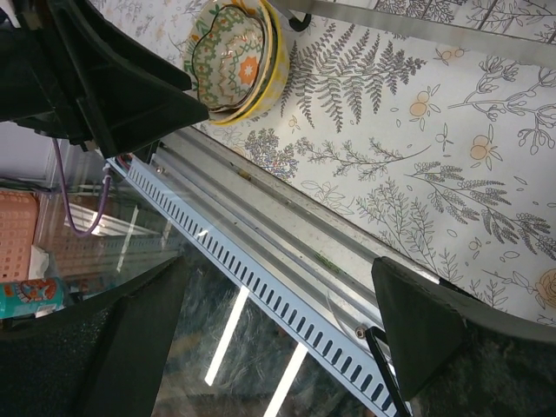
With respect to the gripper, is the cream flower-painted bowl at [232, 45] located on the left or on the right?
left
what sideways move puts the gripper in line with the yellow-rimmed bowl at [271, 90]?
left by 9 millimetres
Measured only along the gripper's pointing direction, how far away from the fingertips is the cream flower-painted bowl at [232, 45]?
277 millimetres
